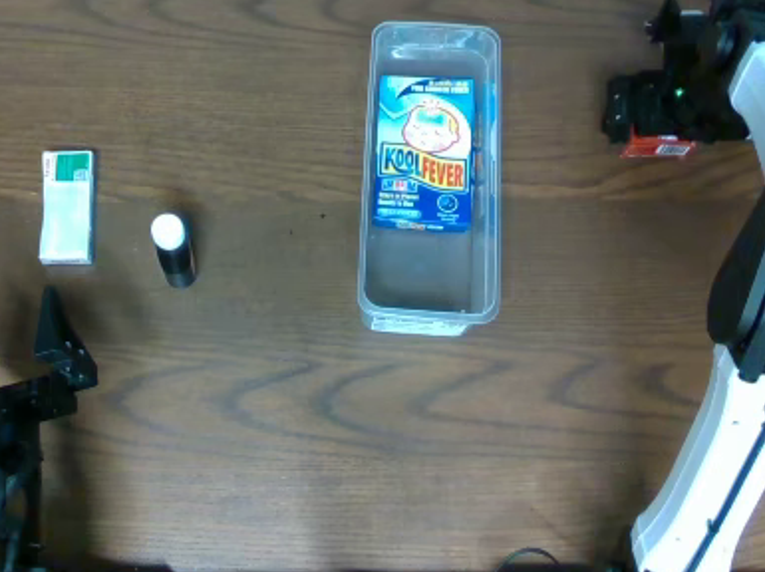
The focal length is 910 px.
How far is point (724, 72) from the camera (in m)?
0.73
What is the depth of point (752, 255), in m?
0.57
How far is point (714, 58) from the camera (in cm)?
72.8
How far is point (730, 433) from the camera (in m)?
0.61
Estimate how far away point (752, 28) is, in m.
0.70
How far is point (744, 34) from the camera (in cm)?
70.7
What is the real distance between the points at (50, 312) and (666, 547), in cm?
49.7
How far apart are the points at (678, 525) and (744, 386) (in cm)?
12.6
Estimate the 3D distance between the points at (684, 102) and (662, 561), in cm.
41.7
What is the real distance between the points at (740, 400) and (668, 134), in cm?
36.6
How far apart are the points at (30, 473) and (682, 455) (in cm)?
48.5
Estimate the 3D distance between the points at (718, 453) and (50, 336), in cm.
48.8
